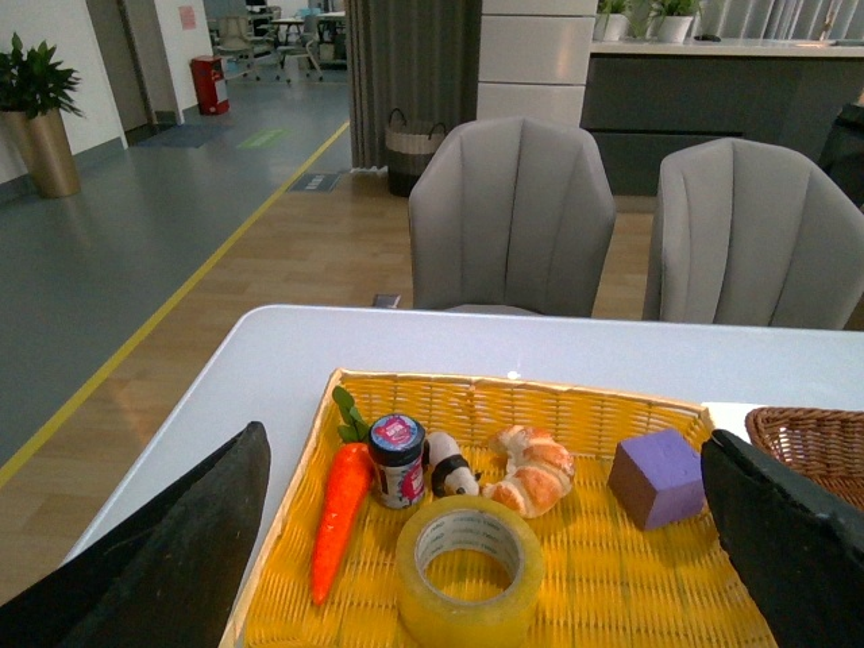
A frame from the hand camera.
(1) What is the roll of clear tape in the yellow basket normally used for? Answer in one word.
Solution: Sealing
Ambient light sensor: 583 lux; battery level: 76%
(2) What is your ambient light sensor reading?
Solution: My ambient light sensor reads 583 lux.
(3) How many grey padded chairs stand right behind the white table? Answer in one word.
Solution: Two
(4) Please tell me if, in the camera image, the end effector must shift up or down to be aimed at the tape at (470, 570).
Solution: down
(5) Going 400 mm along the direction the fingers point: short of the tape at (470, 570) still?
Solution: Nope
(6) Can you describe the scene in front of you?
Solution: I see a white table holding a yellow woven basket with a carrot, a small jar, a black and white toy, a croissant, a roll of tape and a purple block in it. Part of a brown basket sits at the right. Behind the table are grey chairs, a counter with plants and an indoor walkway marked by a yellow line.
